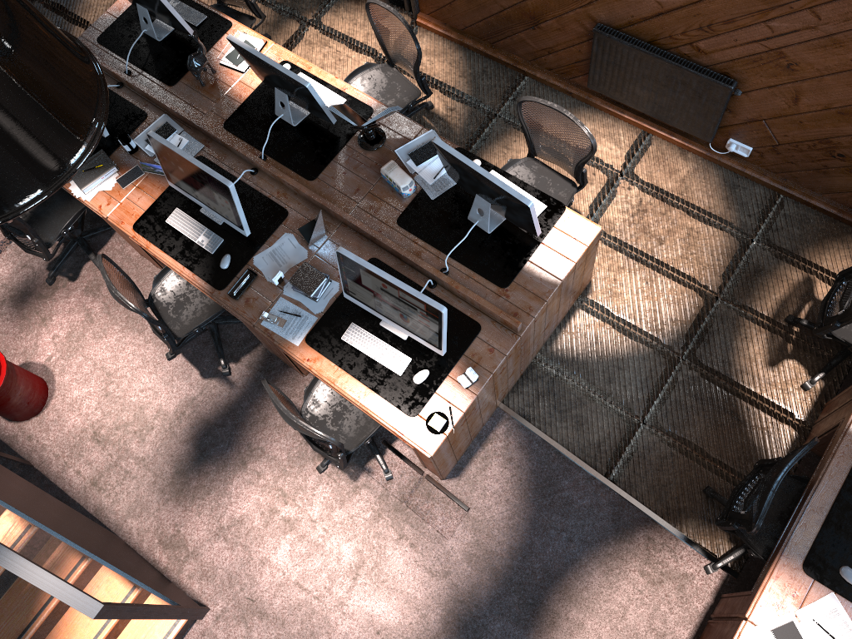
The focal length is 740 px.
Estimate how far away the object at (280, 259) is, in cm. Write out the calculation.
Edge pixels: (262, 272), (300, 244)
Physical size ≈ 30.0 cm
Size in pixels = √((300 − 262)² + (272 − 244)²) = 47 px
Depth = focal length × physical size ÷ size in pixels = 740 × 30.0 ÷ 47 = 472.3 cm
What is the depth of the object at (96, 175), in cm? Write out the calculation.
Edge pixels: (75, 196), (112, 161)
Physical size ≈ 34.8 cm
Size in pixels = √((112 − 75)² + (196 − 161)²) = 51 px
Depth = focal length × physical size ÷ size in pixels = 740 × 34.8 ÷ 51 = 504.9 cm
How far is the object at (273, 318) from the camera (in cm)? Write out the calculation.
Edge pixels: (261, 313), (285, 324)
Physical size ≈ 15.7 cm
Size in pixels = √((285 − 261)² + (324 − 313)²) = 26 px
Depth = focal length × physical size ÷ size in pixels = 740 × 15.7 ÷ 26 = 446.8 cm
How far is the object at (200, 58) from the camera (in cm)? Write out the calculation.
Edge pixels: (194, 30), (214, 79)
Physical size ≈ 37.3 cm
Size in pixels = √((214 − 194)² + (79 − 30)²) = 53 px
Depth = focal length × physical size ÷ size in pixels = 740 × 37.3 ÷ 53 = 520.8 cm
